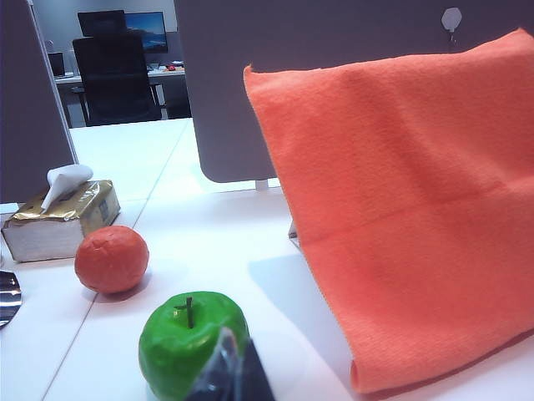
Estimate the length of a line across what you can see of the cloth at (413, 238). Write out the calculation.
Physical size ≈ 24.4 cm
Endpoints: (389, 59), (433, 377)
Size in pixels = √((433 - 389)² + (377 - 59)²) = 321 px
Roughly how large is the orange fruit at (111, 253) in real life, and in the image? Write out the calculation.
Physical size ≈ 7.2 cm
Endpoints: (111, 225), (111, 294)
Size in pixels = 294 - 225 = 69 px
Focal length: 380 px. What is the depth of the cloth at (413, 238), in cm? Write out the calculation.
Distance from the camera = focal length · physical size / size in pixels = 380 · 24.4 / 321 = 28.9 cm
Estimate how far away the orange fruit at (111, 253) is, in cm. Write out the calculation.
Distance from the camera = focal length · physical size / size in pixels = 380 · 7.2 / 69 = 39.7 cm
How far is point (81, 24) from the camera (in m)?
2.663
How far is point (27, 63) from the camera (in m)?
0.552
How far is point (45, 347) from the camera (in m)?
0.353
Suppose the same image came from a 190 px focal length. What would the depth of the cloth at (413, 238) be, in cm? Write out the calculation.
Distance from the camera = focal length · physical size / size in pixels = 190 · 24.4 / 321 = 14.4 cm
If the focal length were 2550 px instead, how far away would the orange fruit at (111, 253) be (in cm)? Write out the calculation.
Distance from the camera = focal length · physical size / size in pixels = 2550 · 7.2 / 69 = 266.1 cm
